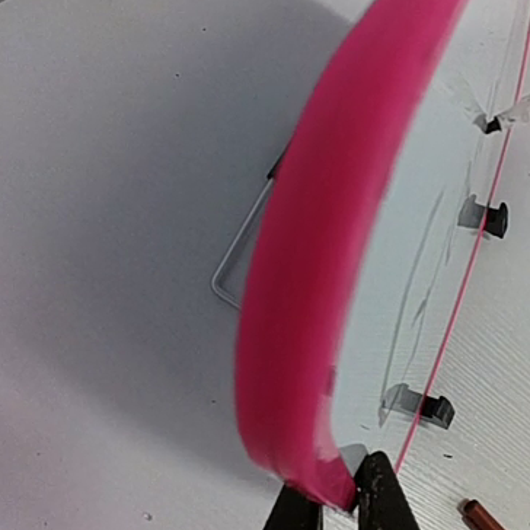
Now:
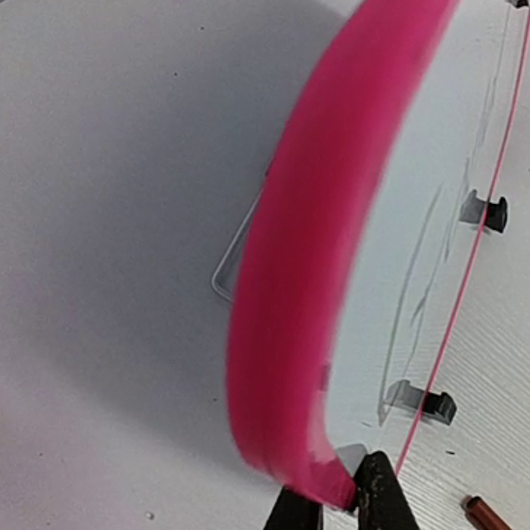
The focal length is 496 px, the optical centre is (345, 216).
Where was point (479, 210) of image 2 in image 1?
[479, 215]
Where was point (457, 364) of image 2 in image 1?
[456, 368]
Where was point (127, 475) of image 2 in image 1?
[125, 476]
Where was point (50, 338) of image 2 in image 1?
[49, 338]
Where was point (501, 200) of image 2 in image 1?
[502, 205]
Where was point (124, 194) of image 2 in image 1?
[124, 195]
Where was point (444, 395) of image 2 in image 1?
[442, 399]
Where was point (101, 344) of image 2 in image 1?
[100, 345]
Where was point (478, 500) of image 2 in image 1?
[475, 503]
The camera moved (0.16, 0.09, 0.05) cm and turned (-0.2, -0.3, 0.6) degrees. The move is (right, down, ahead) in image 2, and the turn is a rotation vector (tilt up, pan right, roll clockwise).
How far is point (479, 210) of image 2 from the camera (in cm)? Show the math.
Same point in image 1: (479, 215)
Lens distortion: small
Without the rotation = (479, 215) rotated by (0.2, 0.3, -0.6) degrees = (482, 212)
Shift in x = 482 - 479 = 3 px, too small to triangulate
Estimated depth ≈ 38.6 cm
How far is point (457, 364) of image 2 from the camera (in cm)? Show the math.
Same point in image 1: (456, 368)
Lens distortion: too large to triangulate
Estimated depth ≈ 32.3 cm
